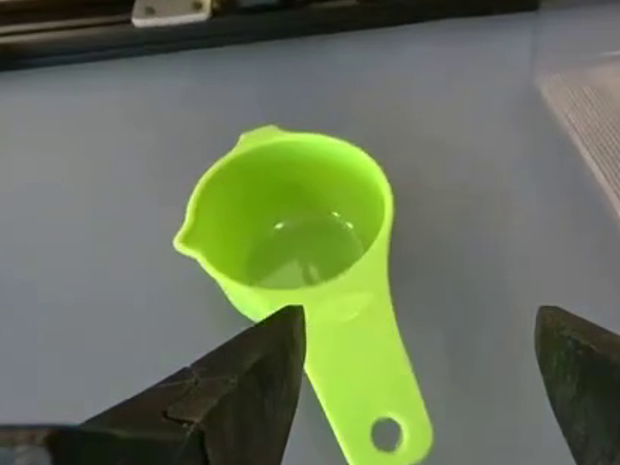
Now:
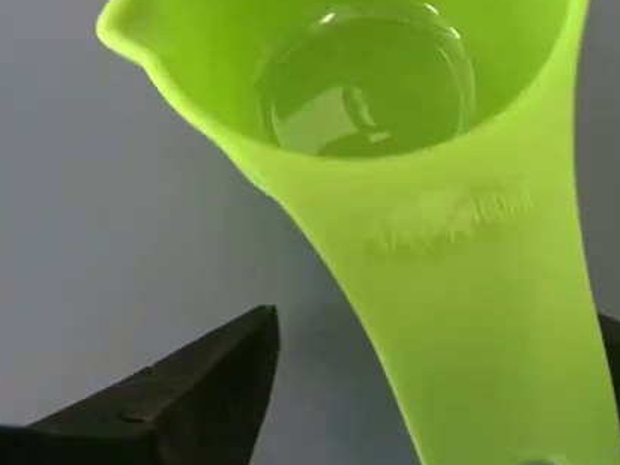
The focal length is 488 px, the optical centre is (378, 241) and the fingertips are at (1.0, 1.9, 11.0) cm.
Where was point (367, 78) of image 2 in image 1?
[312, 251]
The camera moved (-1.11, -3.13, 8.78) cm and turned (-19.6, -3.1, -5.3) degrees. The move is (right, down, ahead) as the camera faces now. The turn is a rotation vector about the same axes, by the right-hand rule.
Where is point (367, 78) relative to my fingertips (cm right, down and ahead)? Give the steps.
Same point in image 1: (312, 251)
Lens distortion: small, but the point shifts too little to triangulate reliably
Depth by eye ≈ 11.0 cm
Right of the camera = (x - centre x) * depth / focal length = (367 - 378) * 11.0 / 488 = -0.2 cm
Down from the camera = (y - centre y) * depth / focal length = (78 - 241) * 11.0 / 488 = -3.7 cm
Offset = (right, down, depth) - fingertips = (-0.2, -3.7, 11.0) - (1.0, 1.9, 11.0) = (-1.2, -5.6, 0.0) cm
Between the fingers? no
